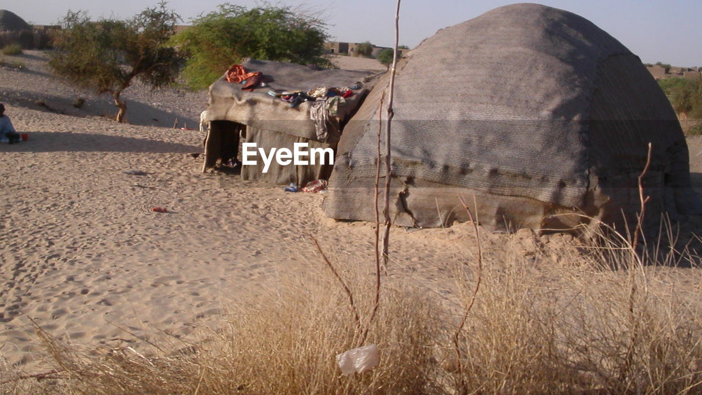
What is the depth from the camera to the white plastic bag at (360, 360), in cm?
274.2
